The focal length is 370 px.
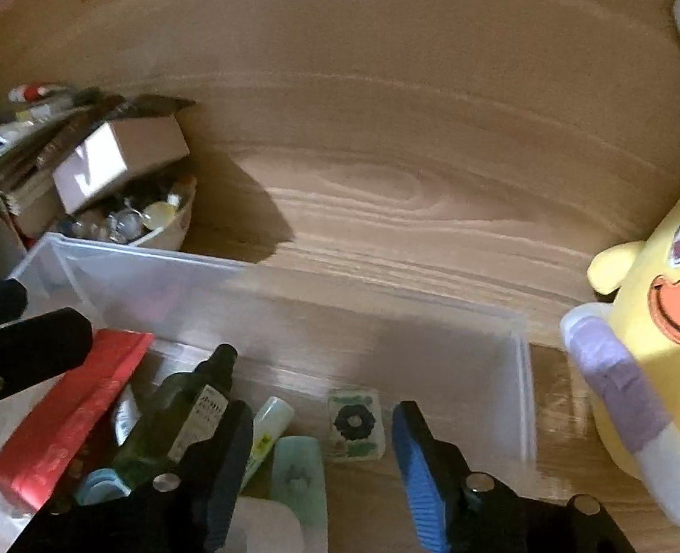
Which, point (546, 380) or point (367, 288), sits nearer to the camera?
point (367, 288)

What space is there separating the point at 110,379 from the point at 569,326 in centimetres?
25.8

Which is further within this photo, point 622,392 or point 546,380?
point 546,380

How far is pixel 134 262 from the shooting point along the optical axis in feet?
0.541

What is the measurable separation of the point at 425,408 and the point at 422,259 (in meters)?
0.116

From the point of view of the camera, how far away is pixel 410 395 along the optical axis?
0.190 m

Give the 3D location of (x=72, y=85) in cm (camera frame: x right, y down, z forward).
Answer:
(-21.6, -16.9, 22.1)

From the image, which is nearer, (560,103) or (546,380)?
(560,103)

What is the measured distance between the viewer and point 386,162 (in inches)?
8.99

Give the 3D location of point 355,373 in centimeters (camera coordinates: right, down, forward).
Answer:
(0.8, 5.1, 19.0)

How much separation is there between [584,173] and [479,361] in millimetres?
140

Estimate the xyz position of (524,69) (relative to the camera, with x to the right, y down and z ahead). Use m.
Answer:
(0.101, -0.116, 0.164)

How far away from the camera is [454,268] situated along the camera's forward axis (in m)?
0.267

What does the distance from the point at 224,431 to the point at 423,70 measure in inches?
7.83

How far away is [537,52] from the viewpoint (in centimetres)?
15.5

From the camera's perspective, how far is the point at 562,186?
7.92 inches

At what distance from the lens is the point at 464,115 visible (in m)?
0.194

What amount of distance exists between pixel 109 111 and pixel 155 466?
212 millimetres

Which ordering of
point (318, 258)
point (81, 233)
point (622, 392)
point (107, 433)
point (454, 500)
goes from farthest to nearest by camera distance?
point (318, 258), point (81, 233), point (107, 433), point (622, 392), point (454, 500)

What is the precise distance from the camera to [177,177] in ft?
0.779

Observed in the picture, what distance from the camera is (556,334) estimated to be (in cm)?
23.2

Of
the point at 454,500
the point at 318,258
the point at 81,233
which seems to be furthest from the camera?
the point at 318,258

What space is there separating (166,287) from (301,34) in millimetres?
161
